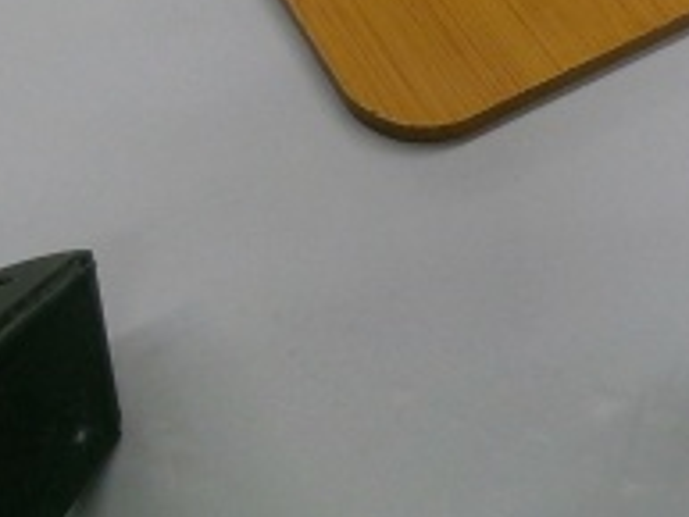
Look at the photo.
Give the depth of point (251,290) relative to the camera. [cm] 10.4 cm.
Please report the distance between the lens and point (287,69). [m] 0.117 m.
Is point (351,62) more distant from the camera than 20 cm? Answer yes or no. No.
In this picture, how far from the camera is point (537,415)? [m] 0.093 m.
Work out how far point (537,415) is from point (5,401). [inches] 2.3 in.
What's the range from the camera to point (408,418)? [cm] 9.4 cm.
